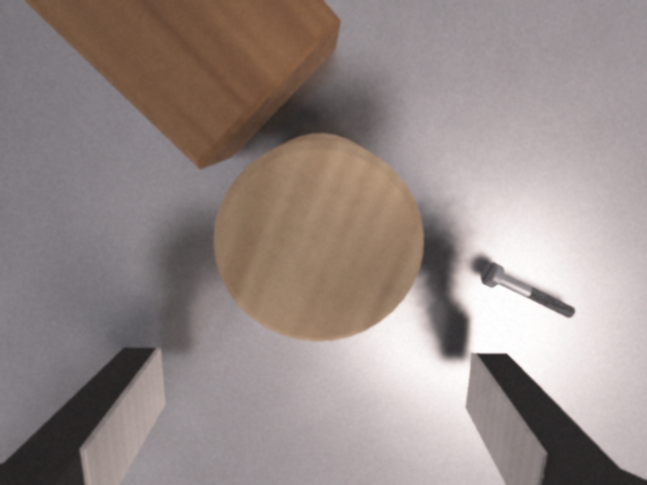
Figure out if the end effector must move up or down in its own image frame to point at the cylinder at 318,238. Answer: Up.
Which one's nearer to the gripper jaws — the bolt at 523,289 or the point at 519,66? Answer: The bolt at 523,289.
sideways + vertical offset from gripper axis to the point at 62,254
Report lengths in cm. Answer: 5.6 centimetres to the left, then 2.5 centimetres up.
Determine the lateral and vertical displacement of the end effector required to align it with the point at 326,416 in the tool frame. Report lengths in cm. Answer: 0.2 centimetres to the right, then 1.7 centimetres down.
